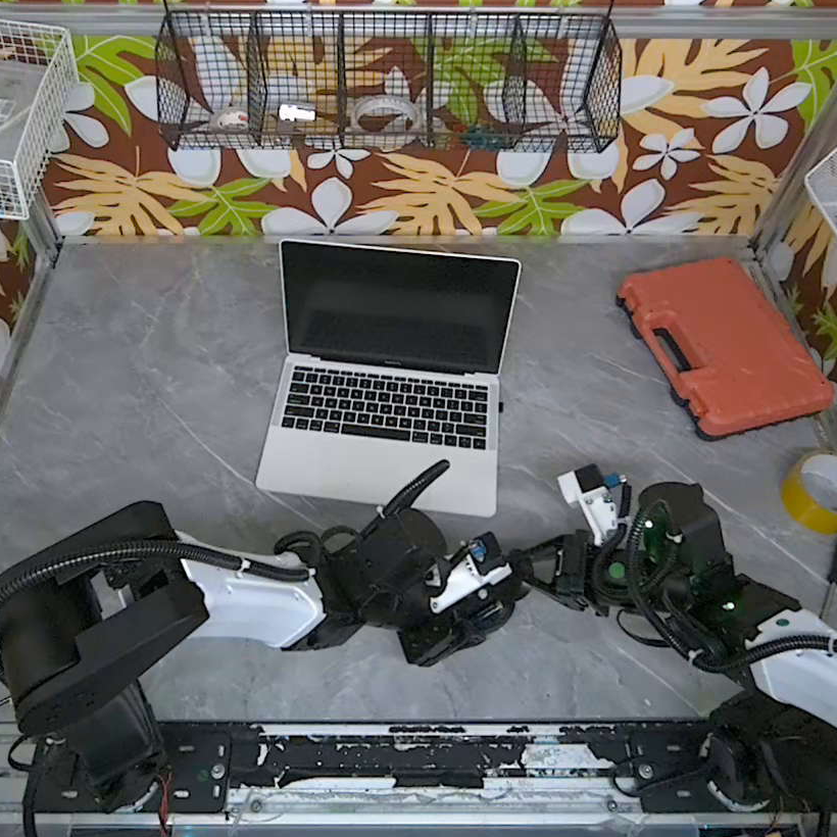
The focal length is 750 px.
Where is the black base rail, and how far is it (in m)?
(302, 769), 0.764 m
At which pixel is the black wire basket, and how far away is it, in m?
(258, 66), 0.983 m
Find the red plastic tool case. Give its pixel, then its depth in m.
(726, 354), 1.023 m
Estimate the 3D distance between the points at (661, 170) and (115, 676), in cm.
103.3
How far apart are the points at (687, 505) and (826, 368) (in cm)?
59.9
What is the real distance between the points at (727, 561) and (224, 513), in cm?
56.4
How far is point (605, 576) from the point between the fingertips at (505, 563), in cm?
12.2
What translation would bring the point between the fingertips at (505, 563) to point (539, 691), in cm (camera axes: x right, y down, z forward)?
3.6, 13.7, -0.3
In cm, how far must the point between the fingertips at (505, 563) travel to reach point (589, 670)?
15.3
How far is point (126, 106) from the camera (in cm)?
106.6
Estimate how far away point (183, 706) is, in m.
0.802
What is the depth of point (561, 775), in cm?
76.5
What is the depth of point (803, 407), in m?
0.981
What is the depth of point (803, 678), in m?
0.567
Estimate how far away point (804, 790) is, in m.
0.610
